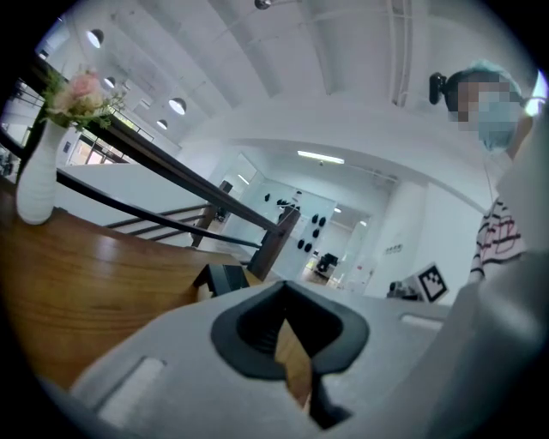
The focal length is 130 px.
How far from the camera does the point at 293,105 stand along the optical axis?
216.2 cm

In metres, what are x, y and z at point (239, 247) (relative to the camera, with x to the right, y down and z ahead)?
(-1.237, 0.892, 3.854)

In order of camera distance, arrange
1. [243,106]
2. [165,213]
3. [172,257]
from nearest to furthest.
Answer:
[172,257] → [165,213] → [243,106]

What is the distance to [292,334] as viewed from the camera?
34.1 cm

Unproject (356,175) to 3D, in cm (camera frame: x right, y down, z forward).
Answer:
(218.1, -123.7, 327.4)

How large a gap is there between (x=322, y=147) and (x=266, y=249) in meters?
1.582

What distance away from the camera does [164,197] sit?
150.1 cm

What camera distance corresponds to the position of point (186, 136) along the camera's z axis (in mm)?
4106

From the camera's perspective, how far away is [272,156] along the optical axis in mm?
4184

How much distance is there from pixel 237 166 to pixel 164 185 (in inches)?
109.28

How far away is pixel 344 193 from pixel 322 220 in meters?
0.993

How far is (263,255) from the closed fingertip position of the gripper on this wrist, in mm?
1369

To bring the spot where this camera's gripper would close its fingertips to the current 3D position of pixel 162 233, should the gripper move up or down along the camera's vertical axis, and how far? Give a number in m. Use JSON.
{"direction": "down", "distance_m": 0.172}

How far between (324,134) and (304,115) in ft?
2.408

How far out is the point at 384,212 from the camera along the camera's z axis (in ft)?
9.366

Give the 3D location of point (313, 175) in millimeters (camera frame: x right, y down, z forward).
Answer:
(1018, -1310, 3725)

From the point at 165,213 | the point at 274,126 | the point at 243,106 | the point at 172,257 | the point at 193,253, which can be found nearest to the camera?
the point at 172,257

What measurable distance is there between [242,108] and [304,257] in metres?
4.691

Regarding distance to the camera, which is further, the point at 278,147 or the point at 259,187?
the point at 259,187

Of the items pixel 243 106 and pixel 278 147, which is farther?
pixel 243 106

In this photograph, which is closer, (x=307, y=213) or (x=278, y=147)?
(x=278, y=147)

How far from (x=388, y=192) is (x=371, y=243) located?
154.8 cm

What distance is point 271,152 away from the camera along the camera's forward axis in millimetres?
4037

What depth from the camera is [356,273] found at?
6.696 ft

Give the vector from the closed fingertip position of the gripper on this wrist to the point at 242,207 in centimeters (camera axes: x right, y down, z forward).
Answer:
(-24.5, -12.7, 69.1)

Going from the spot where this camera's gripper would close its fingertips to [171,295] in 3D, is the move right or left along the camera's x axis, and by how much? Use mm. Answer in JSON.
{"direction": "left", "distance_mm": 281}

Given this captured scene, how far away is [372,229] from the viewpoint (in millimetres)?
2847
